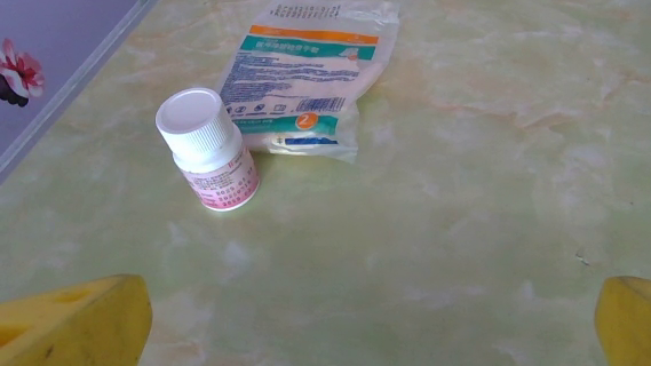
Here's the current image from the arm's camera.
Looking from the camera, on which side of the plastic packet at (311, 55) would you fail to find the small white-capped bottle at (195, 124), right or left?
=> right
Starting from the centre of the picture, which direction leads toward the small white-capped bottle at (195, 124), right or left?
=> left
